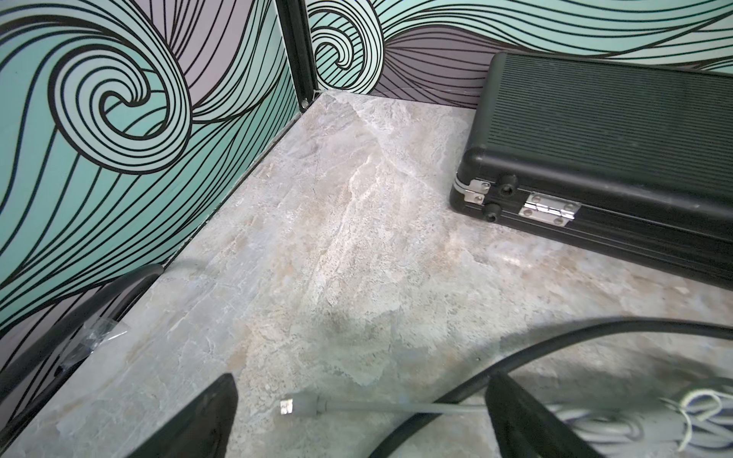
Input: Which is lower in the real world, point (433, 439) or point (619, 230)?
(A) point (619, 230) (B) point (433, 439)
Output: (B) point (433, 439)
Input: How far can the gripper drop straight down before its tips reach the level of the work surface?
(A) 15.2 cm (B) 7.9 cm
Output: (B) 7.9 cm
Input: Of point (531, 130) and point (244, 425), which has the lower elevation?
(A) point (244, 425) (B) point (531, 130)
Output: (A) point (244, 425)
